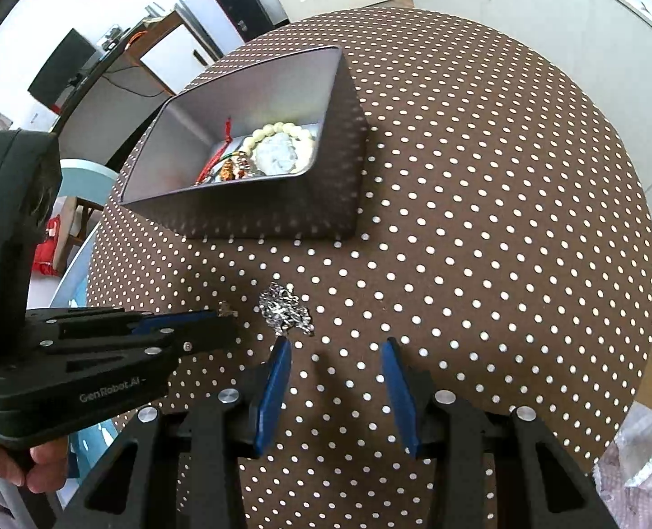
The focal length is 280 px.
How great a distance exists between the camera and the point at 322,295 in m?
0.173

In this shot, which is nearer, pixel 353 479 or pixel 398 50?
pixel 353 479

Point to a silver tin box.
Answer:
[246,202]

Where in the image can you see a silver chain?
(286, 313)

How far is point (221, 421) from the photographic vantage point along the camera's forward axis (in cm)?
6.5

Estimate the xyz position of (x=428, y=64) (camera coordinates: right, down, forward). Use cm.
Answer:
(9.4, -19.2, 20.3)

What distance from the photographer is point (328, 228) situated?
0.554ft

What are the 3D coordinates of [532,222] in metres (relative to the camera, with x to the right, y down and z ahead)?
(0.131, -0.028, 0.141)

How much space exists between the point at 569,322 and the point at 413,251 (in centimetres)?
11.1

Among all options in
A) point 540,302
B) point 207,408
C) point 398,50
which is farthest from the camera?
point 398,50

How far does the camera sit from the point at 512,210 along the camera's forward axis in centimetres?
14.7

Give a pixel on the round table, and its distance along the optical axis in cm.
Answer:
[494, 206], 15.1 cm

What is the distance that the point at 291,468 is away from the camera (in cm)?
14.6

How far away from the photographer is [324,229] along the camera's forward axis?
17.2 cm

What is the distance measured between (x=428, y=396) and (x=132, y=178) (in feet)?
0.804

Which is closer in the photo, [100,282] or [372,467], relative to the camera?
[372,467]

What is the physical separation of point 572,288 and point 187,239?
0.301m

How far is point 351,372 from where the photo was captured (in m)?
0.154

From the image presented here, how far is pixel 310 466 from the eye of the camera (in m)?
0.143

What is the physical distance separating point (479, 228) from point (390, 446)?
0.462 ft
